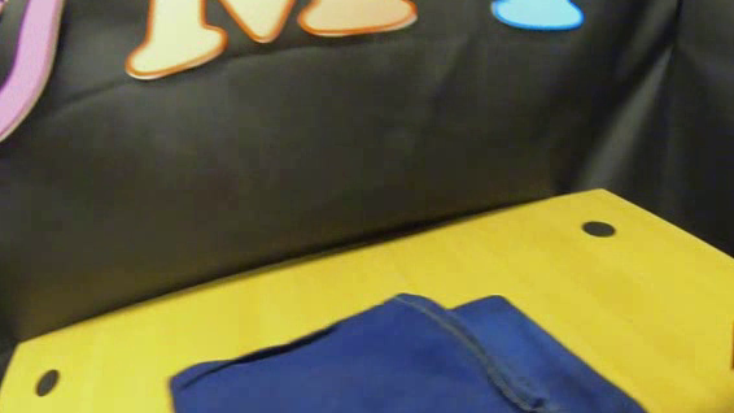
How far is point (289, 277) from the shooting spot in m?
0.53

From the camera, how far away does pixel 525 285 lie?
1.382ft

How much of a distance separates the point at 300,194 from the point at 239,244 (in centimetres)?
10.7

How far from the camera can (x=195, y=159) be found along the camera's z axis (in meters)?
0.47

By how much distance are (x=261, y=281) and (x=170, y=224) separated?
150mm

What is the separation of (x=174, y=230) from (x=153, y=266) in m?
0.07

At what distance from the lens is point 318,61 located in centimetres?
47.3

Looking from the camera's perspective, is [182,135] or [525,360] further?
[182,135]

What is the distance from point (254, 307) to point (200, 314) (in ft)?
0.26

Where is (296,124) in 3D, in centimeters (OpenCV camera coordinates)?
(-8.7, -11.2, 48.4)

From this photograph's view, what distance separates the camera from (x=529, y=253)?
48.4 centimetres

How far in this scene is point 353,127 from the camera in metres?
0.52

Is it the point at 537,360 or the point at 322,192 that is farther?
the point at 322,192

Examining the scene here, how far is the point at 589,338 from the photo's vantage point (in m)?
0.32

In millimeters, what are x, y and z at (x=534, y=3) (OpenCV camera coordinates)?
(221, -372, 539)

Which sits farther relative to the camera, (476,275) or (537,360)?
(476,275)

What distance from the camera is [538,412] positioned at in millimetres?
216
